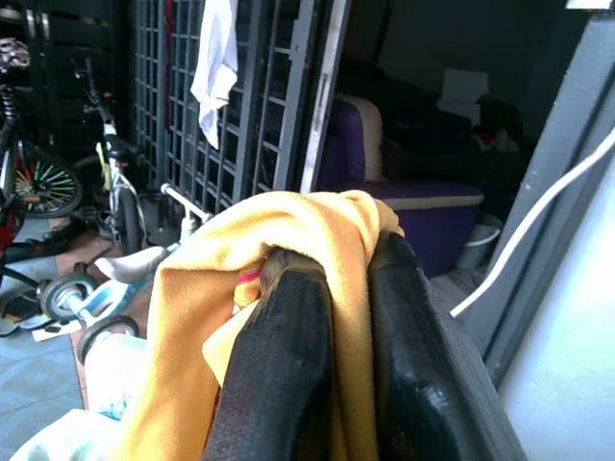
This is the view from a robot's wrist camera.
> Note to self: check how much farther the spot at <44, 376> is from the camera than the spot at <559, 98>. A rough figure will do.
approximately 565mm
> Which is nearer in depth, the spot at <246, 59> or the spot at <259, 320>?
the spot at <259, 320>
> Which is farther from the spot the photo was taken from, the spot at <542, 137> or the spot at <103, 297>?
the spot at <103, 297>
